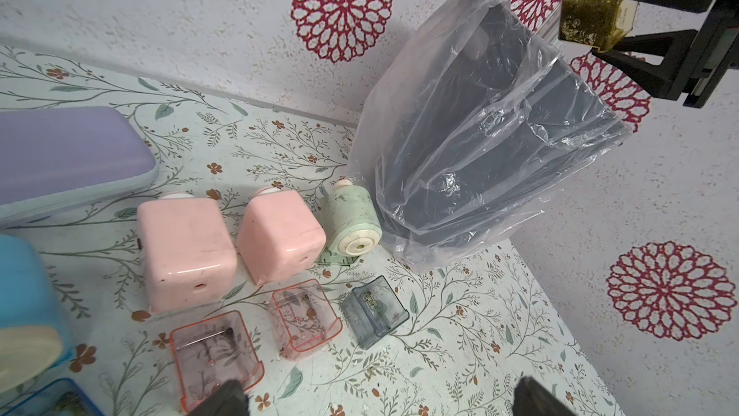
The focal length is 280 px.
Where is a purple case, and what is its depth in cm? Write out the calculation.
Position in the image: (77, 158)
Edge pixels: (73, 107), (79, 205)
Size in pixels = sqrt((79 - 73)^2 + (205 - 107)^2) = 98 px
True size ≈ 8.3 cm
Distance from the camera = focal length * true size / size in pixels = 280 * 8.3 / 98 = 23.7 cm
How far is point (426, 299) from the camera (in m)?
0.406
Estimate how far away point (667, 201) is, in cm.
52.5
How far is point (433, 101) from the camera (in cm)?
29.6
